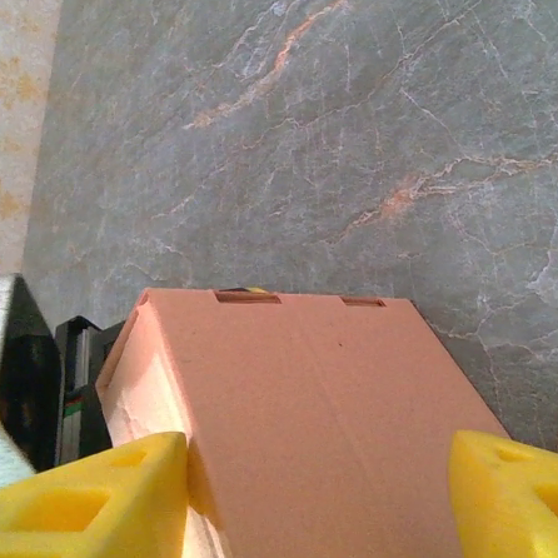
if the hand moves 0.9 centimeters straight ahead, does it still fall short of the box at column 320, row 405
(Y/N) Y.
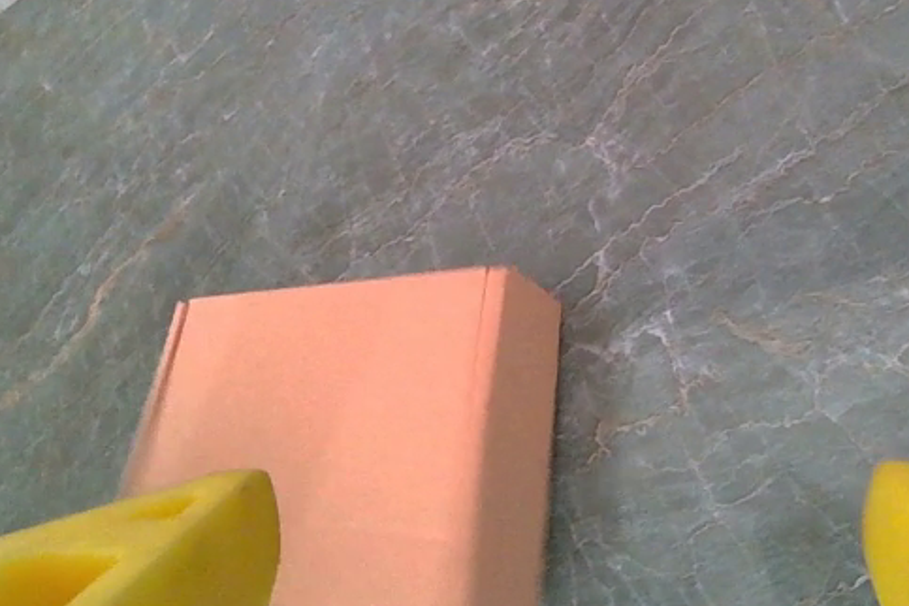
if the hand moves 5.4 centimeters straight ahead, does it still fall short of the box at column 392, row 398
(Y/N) Y.
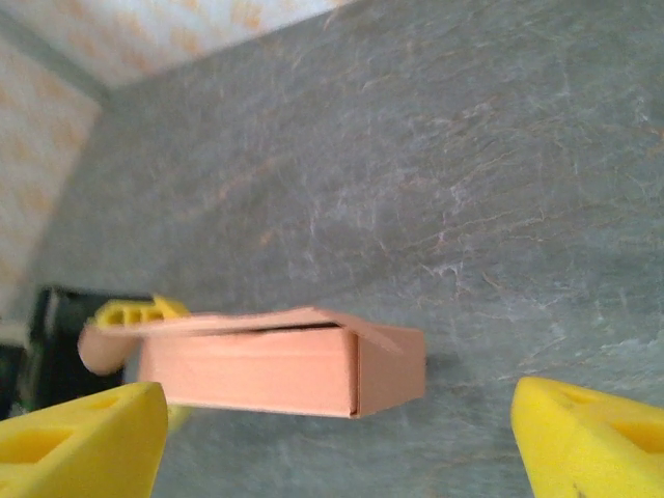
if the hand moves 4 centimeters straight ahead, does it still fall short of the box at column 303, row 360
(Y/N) Y.
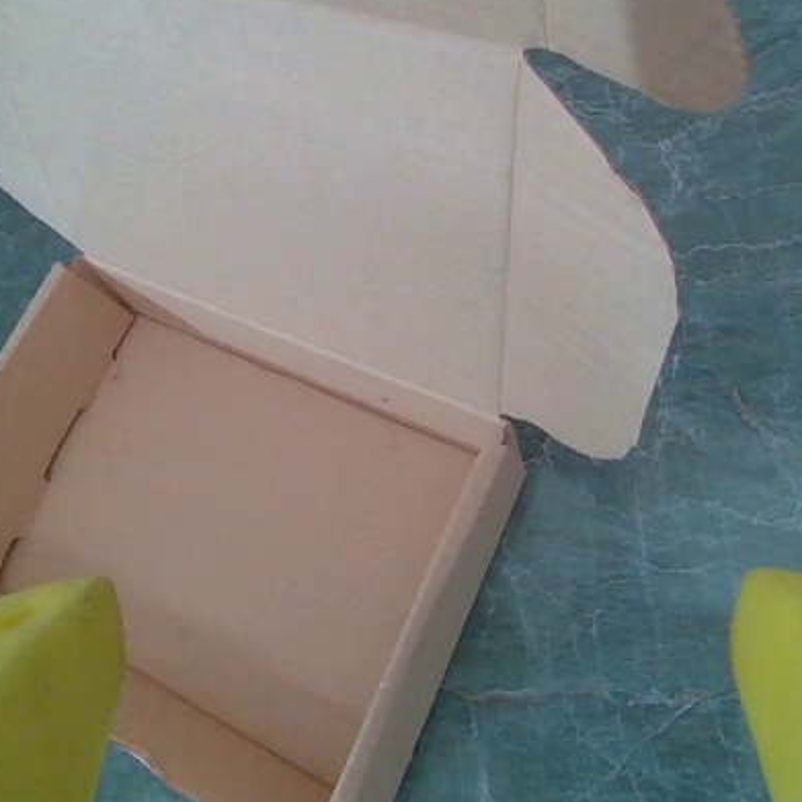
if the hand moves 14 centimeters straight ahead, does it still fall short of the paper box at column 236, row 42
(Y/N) N.
